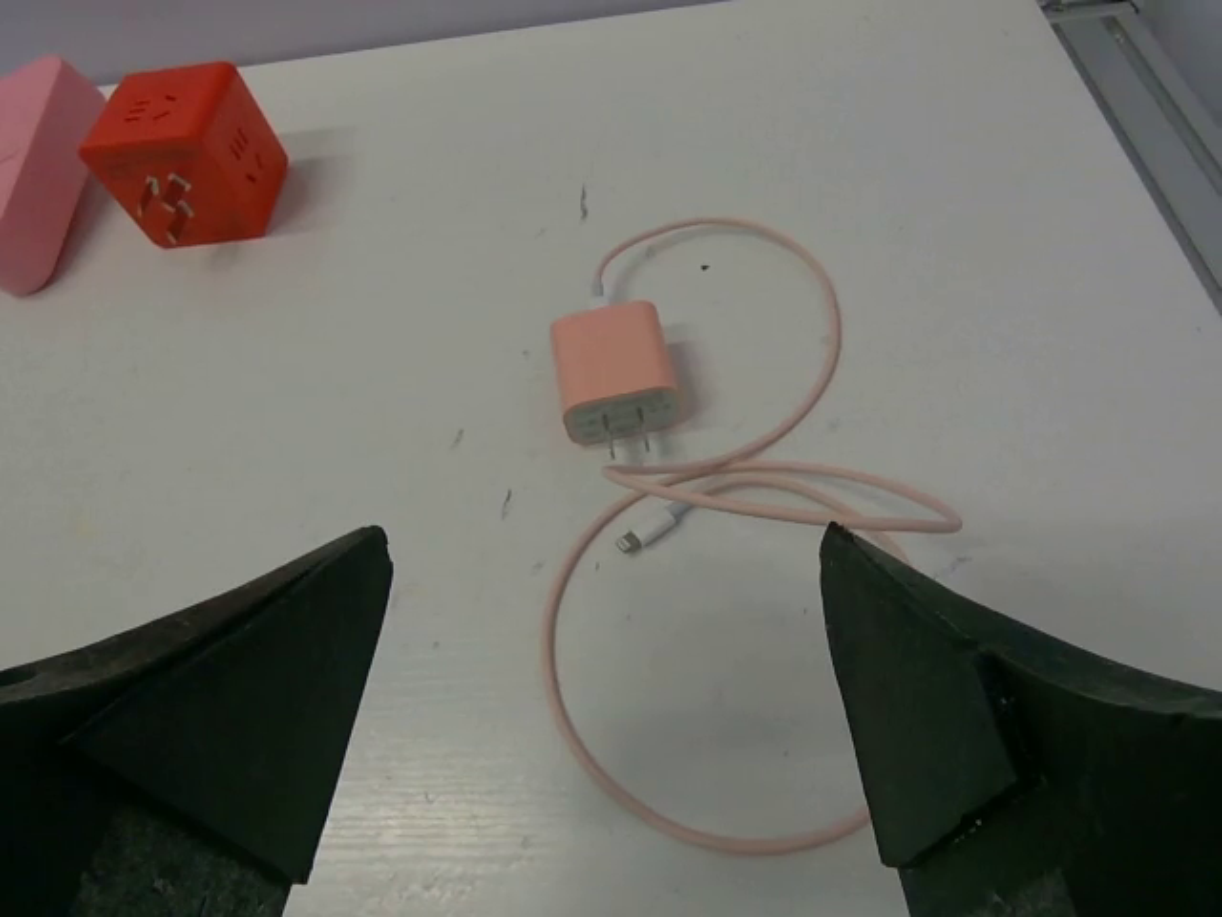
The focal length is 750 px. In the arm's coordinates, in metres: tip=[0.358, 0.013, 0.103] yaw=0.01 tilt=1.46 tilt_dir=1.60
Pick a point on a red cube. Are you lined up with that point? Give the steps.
Red cube: at (184, 157)
Going straight down, the gripper lands at: (656, 690)
Error right in the picture: about -0.204 m
Error up in the picture: about 0.226 m
Picture right, in the arm's axes = (cos(yaw), sin(yaw)) = (cos(0.01), sin(0.01)) = (1.000, 0.010)
Picture up, in the arm's axes = (-sin(yaw), cos(yaw)) = (-0.010, 1.000)
Move = error right * picture right + error up * picture up = -0.204 * (1.000, 0.010) + 0.226 * (-0.010, 1.000) = (-0.206, 0.224) m
New position = tip + move = (0.358, 0.013) + (-0.206, 0.224) = (0.152, 0.237) m
Distance to move = sqrt((-0.206)^2 + 0.224^2) = 0.304 m
Lined up (within 0.02 m)? 0.304 >= 0.02, so no
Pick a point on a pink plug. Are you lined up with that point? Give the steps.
Pink plug: at (615, 377)
Going straight down, the gripper lands at: (656, 690)
Error right in the picture: about -0.010 m
Error up in the picture: about 0.101 m
Picture right, in the arm's axes = (cos(yaw), sin(yaw)) = (cos(0.01), sin(0.01)) = (1.000, 0.010)
Picture up, in the arm's axes = (-sin(yaw), cos(yaw)) = (-0.010, 1.000)
Move = error right * picture right + error up * picture up = -0.010 * (1.000, 0.010) + 0.101 * (-0.010, 1.000) = (-0.011, 0.101) m
New position = tip + move = (0.358, 0.013) + (-0.011, 0.101) = (0.347, 0.114) m
Distance to move = sqrt((-0.011)^2 + 0.101^2) = 0.102 m
Lined up (within 0.02 m)? 0.102 >= 0.02, so no
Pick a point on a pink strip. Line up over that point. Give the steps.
Pink strip: at (39, 119)
Going straight down, the gripper lands at: (656, 690)
Error right in the picture: about -0.306 m
Error up in the picture: about 0.281 m
Picture right, in the arm's axes = (cos(yaw), sin(yaw)) = (cos(0.01), sin(0.01)) = (1.000, 0.010)
Picture up, in the arm's axes = (-sin(yaw), cos(yaw)) = (-0.010, 1.000)
Move = error right * picture right + error up * picture up = -0.306 * (1.000, 0.010) + 0.281 * (-0.010, 1.000) = (-0.309, 0.278) m
New position = tip + move = (0.358, 0.013) + (-0.309, 0.278) = (0.049, 0.291) m
Distance to move = sqrt((-0.309)^2 + 0.278^2) = 0.416 m
Already lined up (within 0.02 m)? 0.416 >= 0.02, so no
